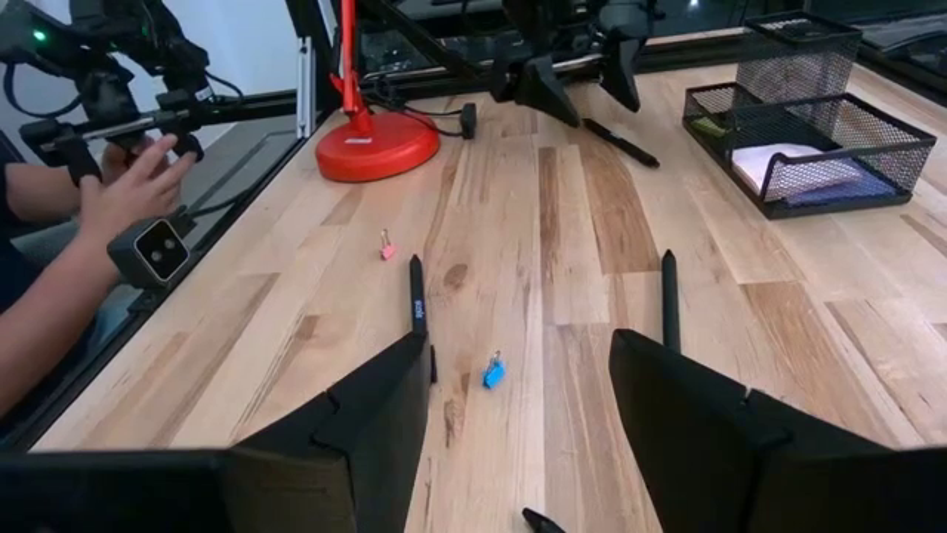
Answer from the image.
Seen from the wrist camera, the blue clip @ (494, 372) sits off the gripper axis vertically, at 106 mm down.
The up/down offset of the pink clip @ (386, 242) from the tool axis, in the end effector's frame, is 73 mm down.
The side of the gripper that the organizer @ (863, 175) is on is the right.
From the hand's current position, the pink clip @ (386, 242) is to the left.
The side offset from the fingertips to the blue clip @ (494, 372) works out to 6 mm to the left.
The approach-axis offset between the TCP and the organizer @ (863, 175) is 284 mm.
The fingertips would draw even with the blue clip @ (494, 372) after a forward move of 152 mm.
